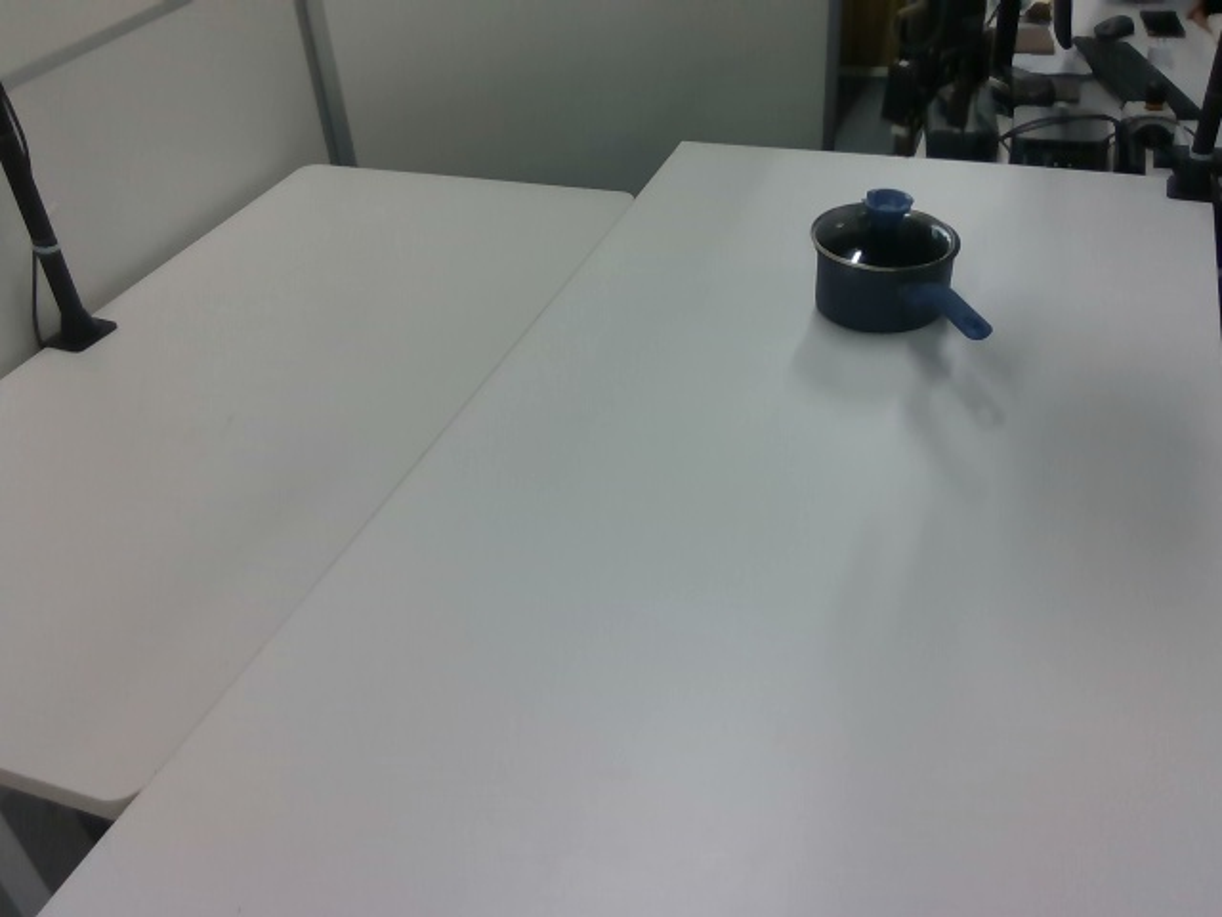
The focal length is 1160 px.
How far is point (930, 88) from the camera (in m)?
1.191
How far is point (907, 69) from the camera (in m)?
1.161
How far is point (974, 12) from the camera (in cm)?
114.3
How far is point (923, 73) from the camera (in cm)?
118.3
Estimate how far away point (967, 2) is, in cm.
113.2
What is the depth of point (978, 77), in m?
1.254
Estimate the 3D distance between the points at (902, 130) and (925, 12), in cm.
11.9
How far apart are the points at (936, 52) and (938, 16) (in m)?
0.041
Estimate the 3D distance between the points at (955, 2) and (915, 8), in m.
0.043
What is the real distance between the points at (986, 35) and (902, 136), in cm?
13.7
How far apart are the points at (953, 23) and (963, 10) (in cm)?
1.5
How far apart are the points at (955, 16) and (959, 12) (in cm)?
0.5
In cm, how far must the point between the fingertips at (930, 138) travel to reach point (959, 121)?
4.5
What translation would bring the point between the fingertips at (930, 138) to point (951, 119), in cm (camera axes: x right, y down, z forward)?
2.9, -2.7, 2.1
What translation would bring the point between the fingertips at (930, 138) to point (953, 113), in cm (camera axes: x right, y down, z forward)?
2.9, -3.2, 1.6
